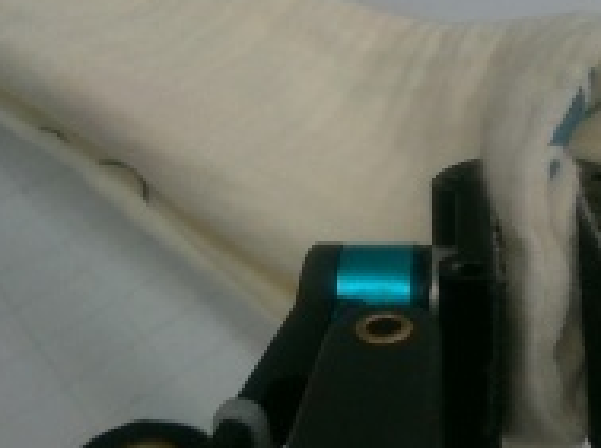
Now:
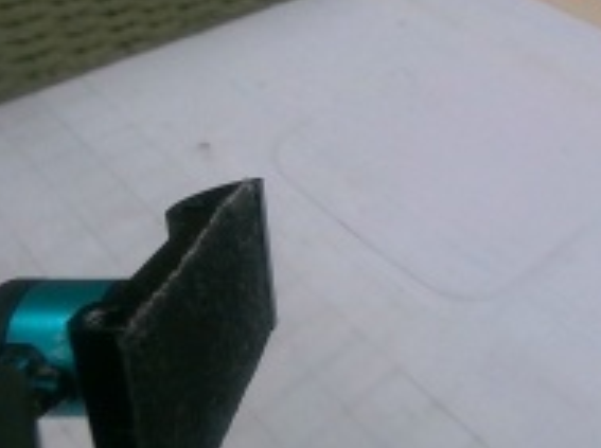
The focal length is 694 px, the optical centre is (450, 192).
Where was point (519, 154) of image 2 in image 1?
[479, 1]
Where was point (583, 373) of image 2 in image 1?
hidden
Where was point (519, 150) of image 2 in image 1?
out of view
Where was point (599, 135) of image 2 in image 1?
out of view
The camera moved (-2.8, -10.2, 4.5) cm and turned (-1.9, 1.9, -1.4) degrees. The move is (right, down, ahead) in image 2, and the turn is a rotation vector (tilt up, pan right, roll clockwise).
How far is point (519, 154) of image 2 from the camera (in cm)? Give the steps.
Same point in image 1: (479, 1)
Lens distortion: small
Without the rotation = (479, 1) rotated by (1.9, -1.9, 1.4) degrees = (461, -23)
Parallax in y = -23 - 154 = -177 px
Pixels from centre = -23 - 192 = -215 px
Depth = (focal length × move down - pixels from centre × move ahead) / parallax = (694 × (-10.2) - (-215) × 4.5) / (-177) = (-7078.8 - (-967.5)) / (-177) = -6111.3 / (-177) = 34.5 cm
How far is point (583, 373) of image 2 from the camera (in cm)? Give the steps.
Same point in image 1: hidden, so can't triangulate
Depth by eye ≈ 25.2 cm
